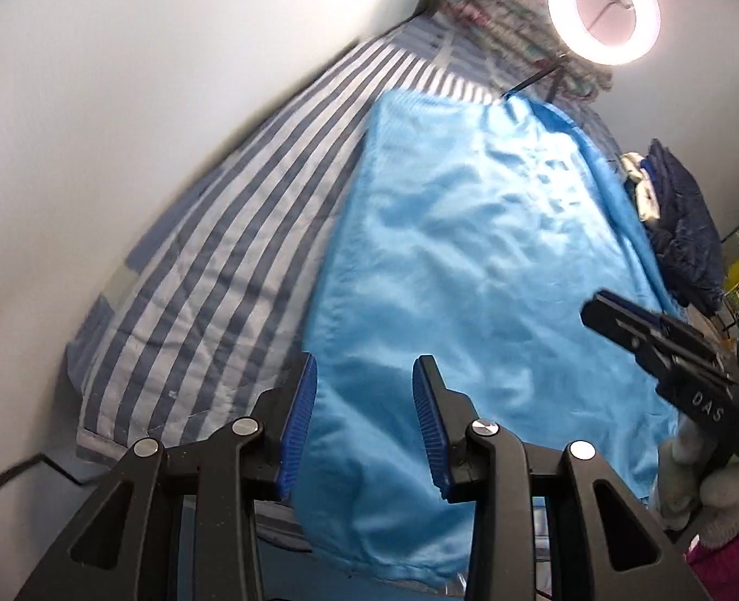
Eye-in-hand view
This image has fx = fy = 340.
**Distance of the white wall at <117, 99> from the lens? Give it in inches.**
approximately 4.6 inches

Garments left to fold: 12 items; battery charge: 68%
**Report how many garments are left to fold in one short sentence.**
There are 12 items left to fold.

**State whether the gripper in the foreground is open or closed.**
The gripper is open.

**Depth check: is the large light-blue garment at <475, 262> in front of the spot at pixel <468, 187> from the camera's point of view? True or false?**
true

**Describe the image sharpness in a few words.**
Somewhat soft and grainy

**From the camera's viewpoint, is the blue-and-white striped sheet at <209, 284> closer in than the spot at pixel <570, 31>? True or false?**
true

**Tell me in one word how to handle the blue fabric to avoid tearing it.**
Gently

